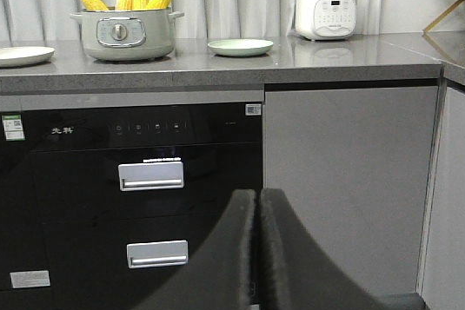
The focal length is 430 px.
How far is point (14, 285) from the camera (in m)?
1.176
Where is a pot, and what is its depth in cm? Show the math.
Location: (116, 36)
Edge pixels: (82, 36), (174, 34)
Size in the image = √((174 - 82)² + (36 - 34)²) = 92 px
Real size ≈ 23.4 cm
Distance from the camera = focal length · real size / size in the image = 430 · 23.4 / 92 = 109.4 cm
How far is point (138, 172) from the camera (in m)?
1.112
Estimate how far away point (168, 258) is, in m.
1.200
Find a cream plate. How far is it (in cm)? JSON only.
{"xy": [9, 56], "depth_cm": 116.6}
